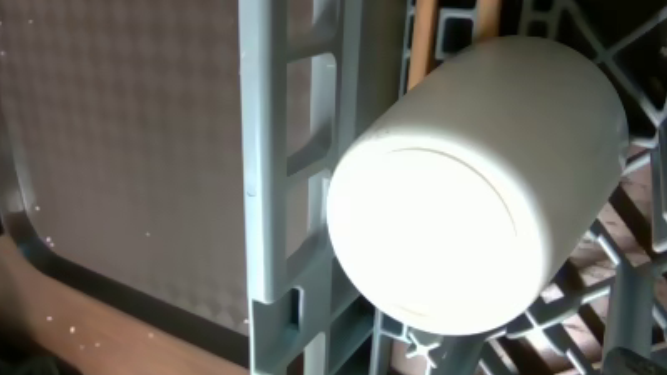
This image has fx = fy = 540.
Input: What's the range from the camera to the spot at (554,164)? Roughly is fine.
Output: Roughly 122 mm.
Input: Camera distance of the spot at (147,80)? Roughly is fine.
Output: Approximately 304 mm.
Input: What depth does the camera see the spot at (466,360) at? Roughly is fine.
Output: 225 mm, roughly.
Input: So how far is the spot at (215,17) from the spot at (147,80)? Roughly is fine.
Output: Roughly 64 mm.
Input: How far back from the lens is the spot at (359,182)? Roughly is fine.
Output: 131 mm from the camera.
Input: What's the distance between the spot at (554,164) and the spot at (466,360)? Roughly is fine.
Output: Best guess: 129 mm.
